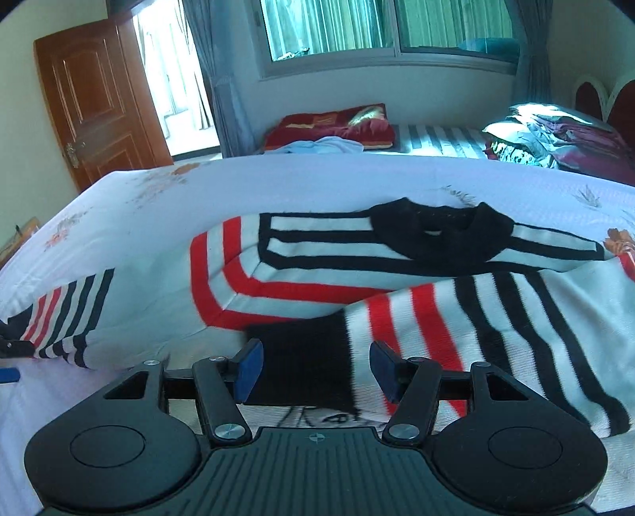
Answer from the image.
From the camera, how far is point x=199, y=324 (centimetres)? Reply in plain English. I'd say 23.3 cm.
What is the direct line distance between point x=247, y=49 and point x=199, y=324 (centimetres)? Reply in plain English. Around 189.1 cm.
Depth to point x=177, y=56, please. Give it in centimetres. Reply in plain English. I'd say 264.9 cm.
